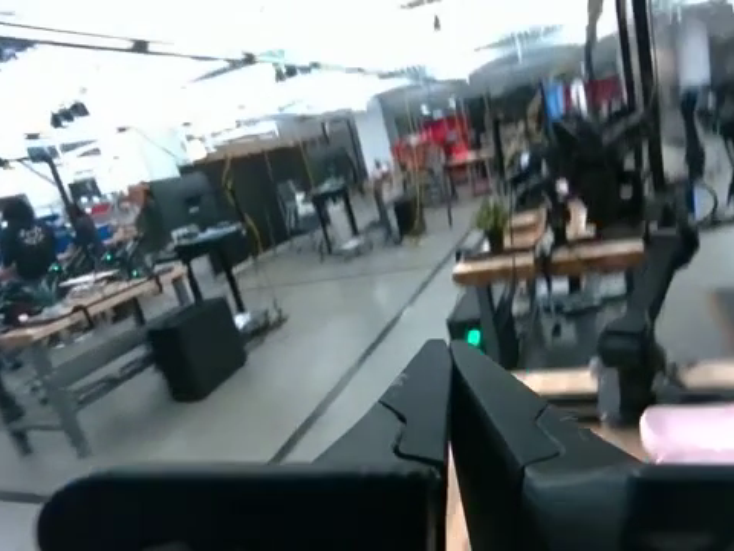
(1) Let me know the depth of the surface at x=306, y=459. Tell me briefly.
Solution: Close to 2.54 m.
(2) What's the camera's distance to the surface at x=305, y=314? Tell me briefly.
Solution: Looks like 4.77 m.
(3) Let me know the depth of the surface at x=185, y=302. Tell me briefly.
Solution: 4.02 m or so.
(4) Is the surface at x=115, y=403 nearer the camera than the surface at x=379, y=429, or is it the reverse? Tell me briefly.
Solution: Looks like the surface at x=379, y=429.
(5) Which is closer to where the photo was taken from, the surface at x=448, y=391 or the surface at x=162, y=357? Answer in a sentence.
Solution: The surface at x=448, y=391 is in front.
